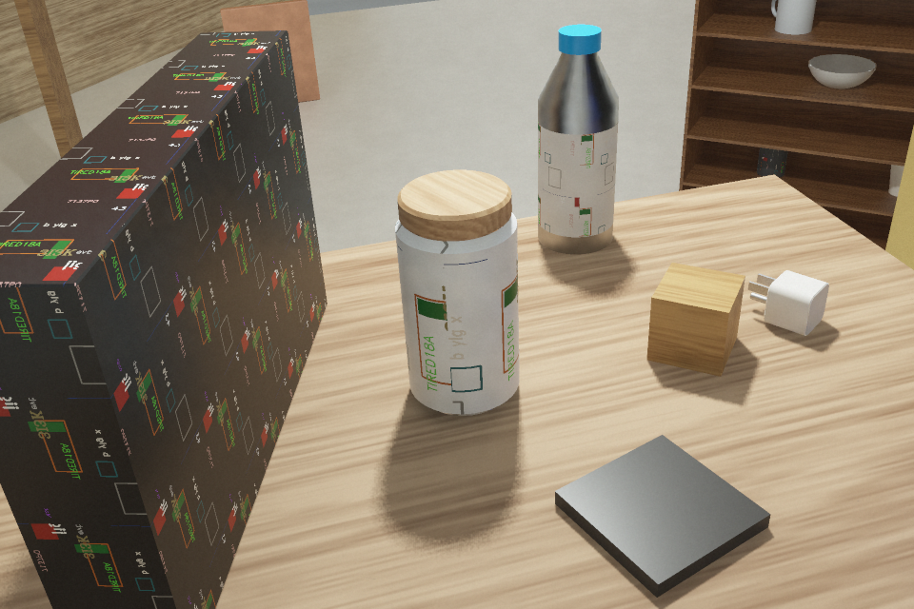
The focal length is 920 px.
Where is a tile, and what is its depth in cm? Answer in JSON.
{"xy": [661, 513], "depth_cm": 45.7}
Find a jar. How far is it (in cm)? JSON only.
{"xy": [459, 290], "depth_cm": 49.2}
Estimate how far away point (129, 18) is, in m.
4.096
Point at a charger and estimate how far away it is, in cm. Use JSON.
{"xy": [791, 301], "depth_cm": 58.8}
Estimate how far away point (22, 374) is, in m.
0.323
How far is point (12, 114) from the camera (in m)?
3.666
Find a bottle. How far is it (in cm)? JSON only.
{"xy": [577, 147], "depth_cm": 65.8}
